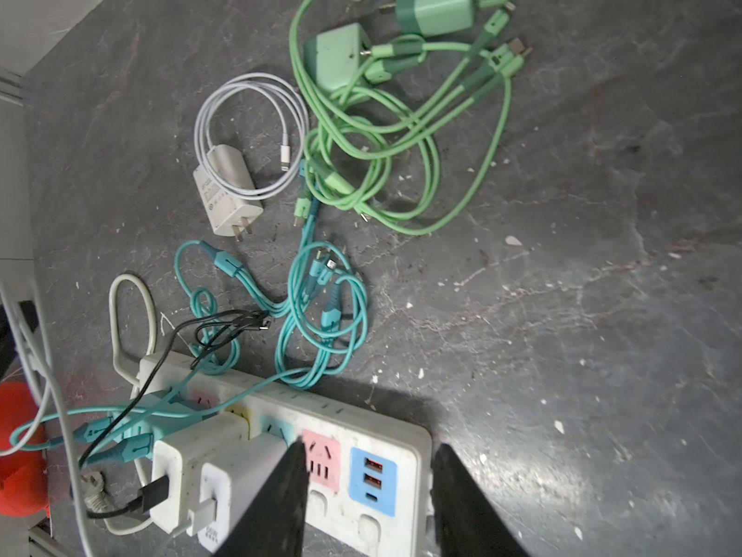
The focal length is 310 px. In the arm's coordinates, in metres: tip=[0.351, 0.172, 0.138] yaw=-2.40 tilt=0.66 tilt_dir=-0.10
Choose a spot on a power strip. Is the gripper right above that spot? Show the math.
Power strip: at (367, 451)
Where the gripper would land: (454, 360)
Gap right in the picture ≈ -0.051 m
Gap up in the picture ≈ -0.055 m
Picture right, in the arm's axes = (cos(yaw), sin(yaw)) = (cos(-2.40), sin(-2.40)) = (-0.737, -0.675)
Picture up, in the arm's axes = (-sin(yaw), cos(yaw)) = (0.675, -0.737)
Move = gap right · picture right + gap up · picture up = -0.051 · (-0.737, -0.675) + (-0.055) · (0.675, -0.737) = (0.000, 0.075) m
Goal = tip + move = (0.351, 0.172) + (0.000, 0.075) = (0.351, 0.247) m
Length of the move = √(0.000² + 0.075²) = 0.075 m
Lined up (within 0.02 m)? 0.075 ≥ 0.02, so no
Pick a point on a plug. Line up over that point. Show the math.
Plug: at (230, 211)
Where the gripper would land: (454, 360)
Gap right in the picture ≈ -0.179 m
Gap up in the picture ≈ 0.104 m
Picture right, in the arm's axes = (cos(yaw), sin(yaw)) = (cos(-2.40), sin(-2.40)) = (-0.737, -0.675)
Picture up, in the arm's axes = (-sin(yaw), cos(yaw)) = (0.675, -0.737)
Move = gap right · picture right + gap up · picture up = -0.179 · (-0.737, -0.675) + 0.104 · (0.675, -0.737) = (0.202, 0.044) m
Goal = tip + move = (0.351, 0.172) + (0.202, 0.044) = (0.553, 0.216) m
Length of the move = √(0.202² + 0.044²) = 0.207 m
Lined up before moving (within 0.02 m)? 0.207 ≥ 0.02, so no
